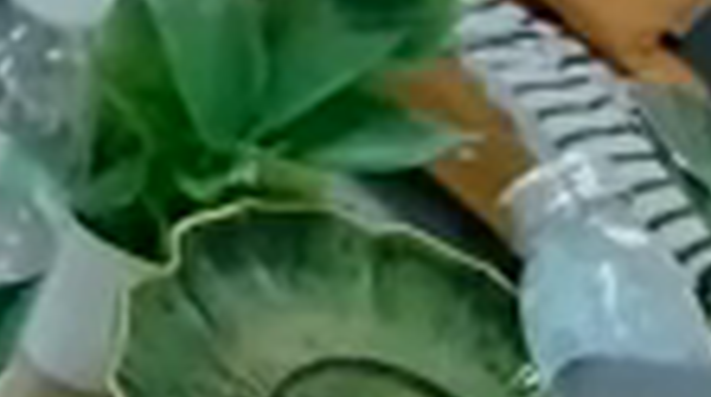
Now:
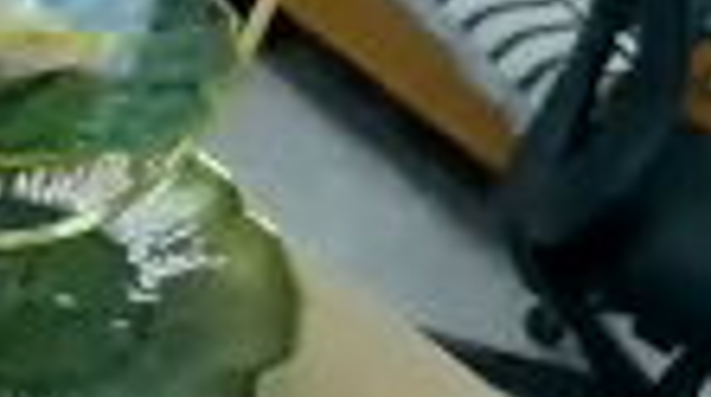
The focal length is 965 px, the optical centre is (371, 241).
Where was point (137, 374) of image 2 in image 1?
out of view
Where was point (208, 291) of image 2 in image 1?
out of view
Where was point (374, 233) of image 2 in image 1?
hidden
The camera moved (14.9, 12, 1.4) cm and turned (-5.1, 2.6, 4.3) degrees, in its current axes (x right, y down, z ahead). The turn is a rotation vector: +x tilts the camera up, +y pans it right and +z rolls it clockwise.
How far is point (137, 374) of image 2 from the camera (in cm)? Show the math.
In image 1: out of view, so can't triangulate
Estimated depth ≈ 40.7 cm
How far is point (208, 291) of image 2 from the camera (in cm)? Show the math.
In image 1: out of view, so can't triangulate
Estimated depth ≈ 45.8 cm
